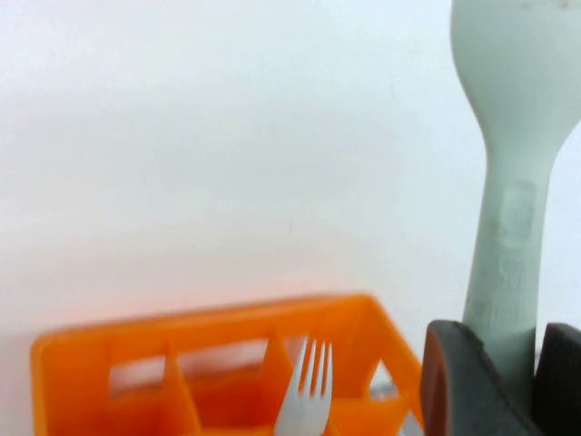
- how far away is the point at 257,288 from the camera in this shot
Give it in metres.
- 0.359m
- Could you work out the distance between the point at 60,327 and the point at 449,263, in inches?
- 10.9in
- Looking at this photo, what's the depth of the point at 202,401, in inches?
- 14.1in
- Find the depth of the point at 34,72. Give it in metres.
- 0.231m
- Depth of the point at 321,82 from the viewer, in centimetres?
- 28.5cm
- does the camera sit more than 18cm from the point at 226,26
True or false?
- true
